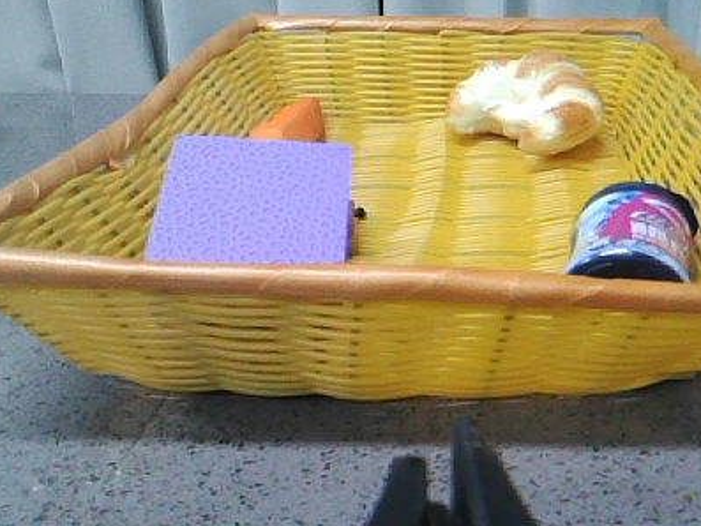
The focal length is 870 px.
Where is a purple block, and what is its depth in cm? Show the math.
Pixel: (242, 200)
Endpoints: (159, 197), (350, 204)
Span in the image = √((350 - 159)² + (204 - 197)²) = 191 px
True span ≈ 6.0 cm
Distance from the camera = focal length × true span / span in the image = 870 × 6.0 / 191 = 27.3 cm
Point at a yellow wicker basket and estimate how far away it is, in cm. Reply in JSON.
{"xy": [454, 302], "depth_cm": 24.9}
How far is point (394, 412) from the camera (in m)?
0.299
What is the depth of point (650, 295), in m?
0.245
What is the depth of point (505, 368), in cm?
27.8
